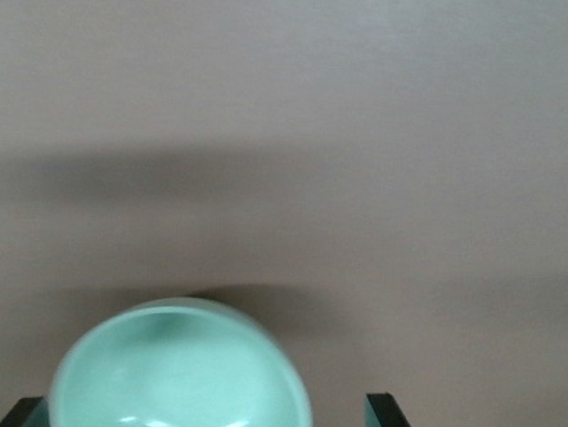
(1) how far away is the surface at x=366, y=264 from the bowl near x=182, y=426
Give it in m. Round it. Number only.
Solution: 0.15
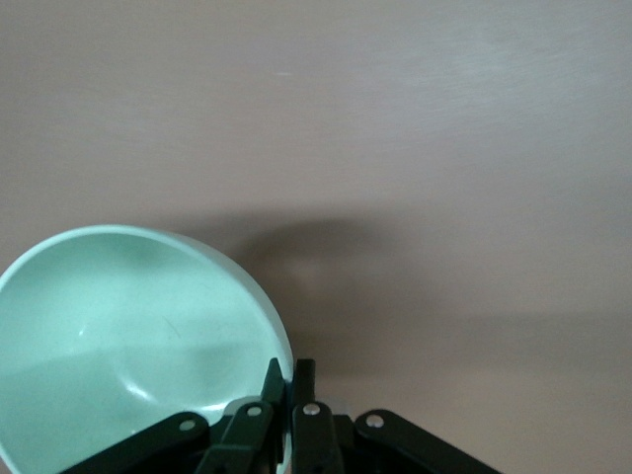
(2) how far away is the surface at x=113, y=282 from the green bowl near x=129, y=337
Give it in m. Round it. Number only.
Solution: 0.03
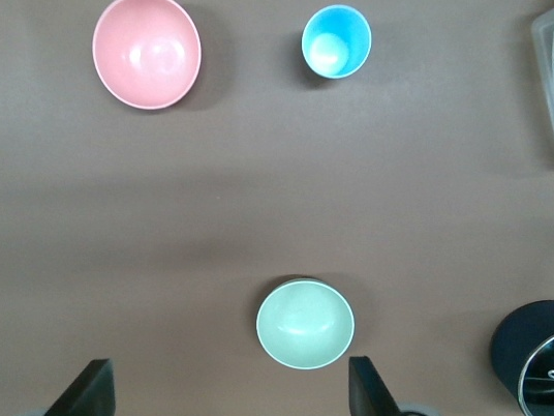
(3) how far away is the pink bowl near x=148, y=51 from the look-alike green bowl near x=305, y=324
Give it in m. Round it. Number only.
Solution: 0.45
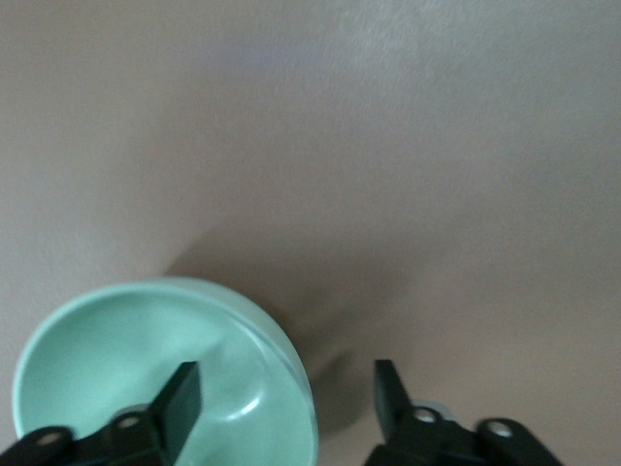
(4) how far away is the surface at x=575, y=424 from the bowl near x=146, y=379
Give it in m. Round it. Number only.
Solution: 0.23
